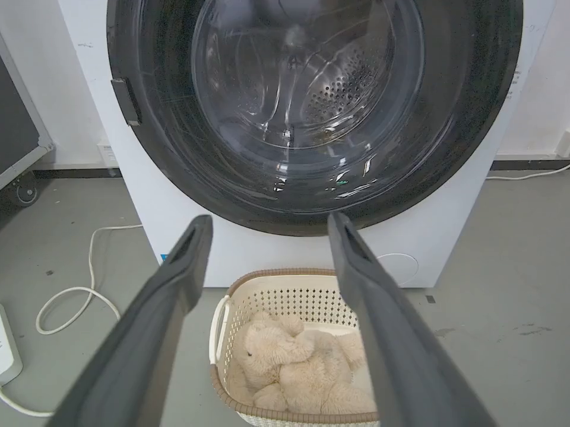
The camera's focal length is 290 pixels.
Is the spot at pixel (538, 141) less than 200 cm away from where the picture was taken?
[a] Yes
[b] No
[a] Yes

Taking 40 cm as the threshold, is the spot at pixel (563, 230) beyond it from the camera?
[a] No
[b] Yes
[b] Yes

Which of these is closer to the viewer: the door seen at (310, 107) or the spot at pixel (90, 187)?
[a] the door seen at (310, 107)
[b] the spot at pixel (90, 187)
[a] the door seen at (310, 107)

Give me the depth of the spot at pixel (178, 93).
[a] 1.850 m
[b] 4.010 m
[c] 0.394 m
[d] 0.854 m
[c] 0.394 m

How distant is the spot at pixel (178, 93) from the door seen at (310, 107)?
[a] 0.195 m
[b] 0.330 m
[a] 0.195 m

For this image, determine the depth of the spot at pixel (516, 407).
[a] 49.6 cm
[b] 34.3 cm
[a] 49.6 cm

